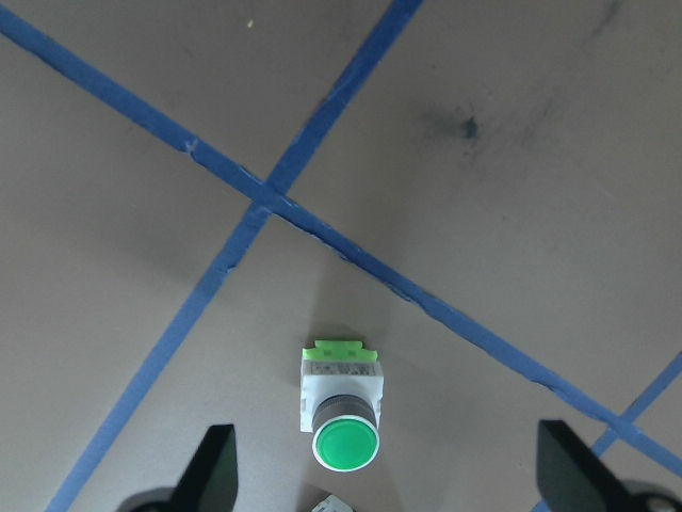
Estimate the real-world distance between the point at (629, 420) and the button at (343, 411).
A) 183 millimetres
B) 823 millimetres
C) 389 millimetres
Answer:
A
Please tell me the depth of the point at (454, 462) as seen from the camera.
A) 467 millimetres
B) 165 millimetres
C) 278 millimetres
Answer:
C
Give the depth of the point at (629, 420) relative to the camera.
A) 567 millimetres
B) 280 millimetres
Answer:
B
